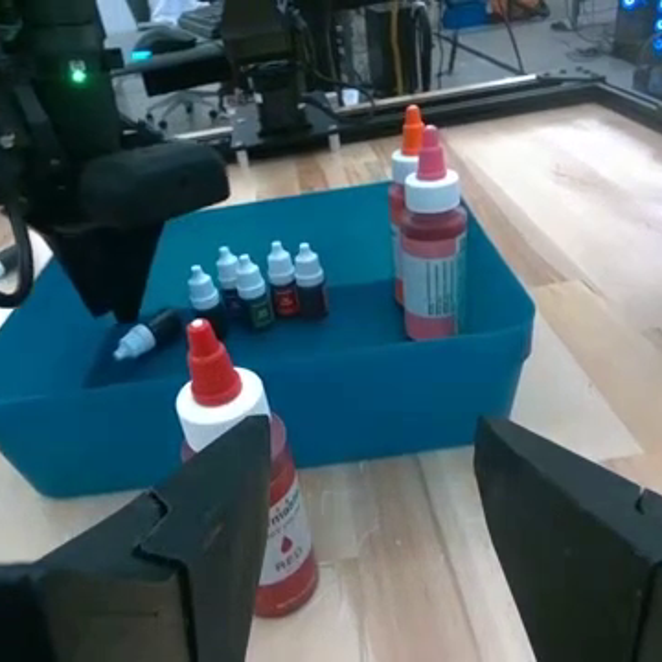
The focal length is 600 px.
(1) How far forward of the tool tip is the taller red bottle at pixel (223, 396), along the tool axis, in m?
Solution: Approximately 0.06 m
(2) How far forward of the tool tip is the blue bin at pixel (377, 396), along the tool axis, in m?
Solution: Approximately 0.13 m
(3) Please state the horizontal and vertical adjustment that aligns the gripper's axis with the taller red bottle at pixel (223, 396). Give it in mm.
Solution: Left 38 mm, down 23 mm
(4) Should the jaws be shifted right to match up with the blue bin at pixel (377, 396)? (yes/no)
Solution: Yes
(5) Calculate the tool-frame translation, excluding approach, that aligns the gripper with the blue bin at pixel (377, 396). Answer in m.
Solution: Right 0.02 m, down 0.06 m
